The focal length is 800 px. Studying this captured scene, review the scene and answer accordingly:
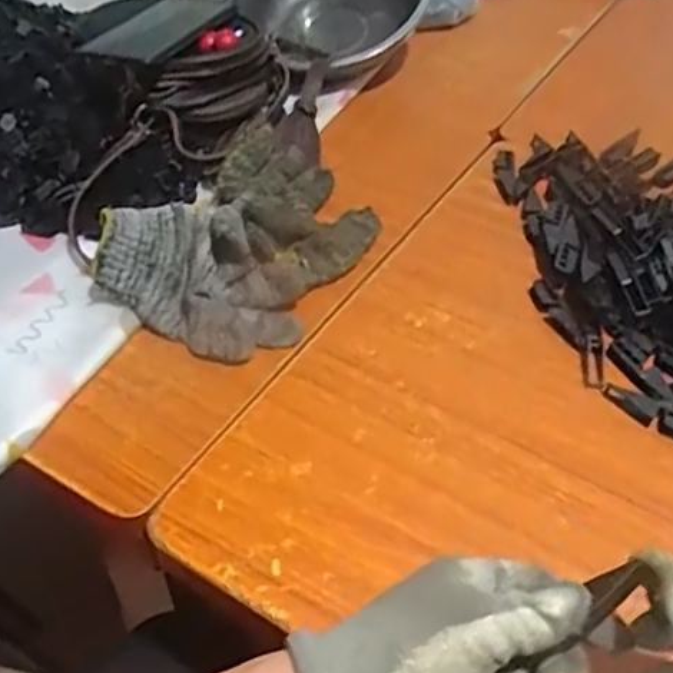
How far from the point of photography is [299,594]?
17.24 inches

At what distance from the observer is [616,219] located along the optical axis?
637 mm

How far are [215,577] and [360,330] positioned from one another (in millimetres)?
210

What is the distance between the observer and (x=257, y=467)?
496 mm

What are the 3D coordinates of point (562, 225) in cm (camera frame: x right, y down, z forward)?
(17.8, -8.8, 63.3)

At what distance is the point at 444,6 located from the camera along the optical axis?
34.83 inches

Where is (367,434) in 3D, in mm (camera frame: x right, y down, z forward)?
(20, 63, 515)

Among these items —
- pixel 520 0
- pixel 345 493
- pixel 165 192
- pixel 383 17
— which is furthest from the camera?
pixel 520 0

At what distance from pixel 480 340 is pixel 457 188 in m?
0.179

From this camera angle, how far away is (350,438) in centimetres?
51.2

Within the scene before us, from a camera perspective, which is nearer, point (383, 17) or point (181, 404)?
point (181, 404)

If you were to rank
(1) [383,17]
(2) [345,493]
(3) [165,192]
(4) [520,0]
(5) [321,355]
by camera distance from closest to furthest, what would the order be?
1. (2) [345,493]
2. (5) [321,355]
3. (3) [165,192]
4. (1) [383,17]
5. (4) [520,0]

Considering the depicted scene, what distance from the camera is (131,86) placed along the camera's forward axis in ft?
2.216

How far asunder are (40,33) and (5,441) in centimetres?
51.0

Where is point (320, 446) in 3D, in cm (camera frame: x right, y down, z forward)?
(-1.0, 7.0, 50.6)

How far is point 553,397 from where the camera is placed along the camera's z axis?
544 mm

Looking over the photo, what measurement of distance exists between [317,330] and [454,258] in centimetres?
13.4

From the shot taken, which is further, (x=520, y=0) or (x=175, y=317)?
(x=520, y=0)

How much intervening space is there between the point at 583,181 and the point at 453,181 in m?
0.110

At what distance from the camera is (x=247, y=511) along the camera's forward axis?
0.475 metres

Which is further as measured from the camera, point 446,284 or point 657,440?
point 446,284

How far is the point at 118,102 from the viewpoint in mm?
696

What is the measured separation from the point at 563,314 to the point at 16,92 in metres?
0.522
